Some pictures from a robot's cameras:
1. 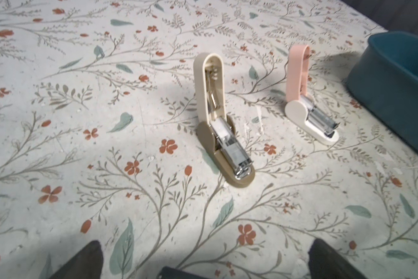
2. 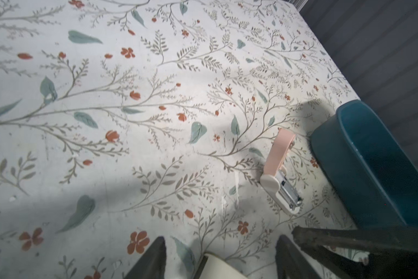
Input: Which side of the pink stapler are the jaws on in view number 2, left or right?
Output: left
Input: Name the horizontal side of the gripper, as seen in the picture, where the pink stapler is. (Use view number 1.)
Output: right
